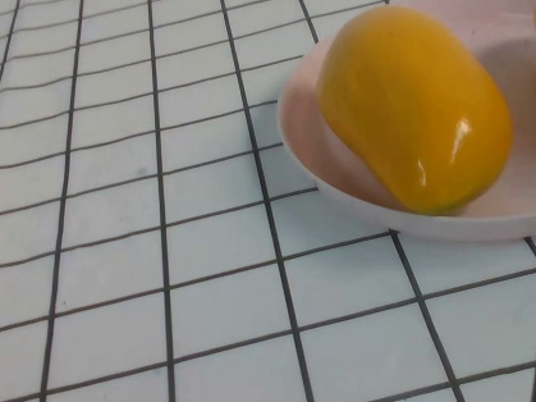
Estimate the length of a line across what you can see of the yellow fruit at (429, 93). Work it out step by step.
Real size ≈ 6.0 cm
Endpoints: (360, 158), (472, 55)
Size in pixels = sqrt((472 - 360)^2 + (158 - 55)^2) = 152 px
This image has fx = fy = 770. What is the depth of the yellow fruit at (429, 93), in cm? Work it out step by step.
Depth = focal length * real size / size in pixels = 770 * 6.0 / 152 = 30.4 cm
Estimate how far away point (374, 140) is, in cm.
29.7
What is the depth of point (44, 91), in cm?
45.6
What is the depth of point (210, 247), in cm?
32.8
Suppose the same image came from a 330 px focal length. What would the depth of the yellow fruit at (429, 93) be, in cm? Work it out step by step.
Depth = focal length * real size / size in pixels = 330 * 6.0 / 152 = 13.0 cm
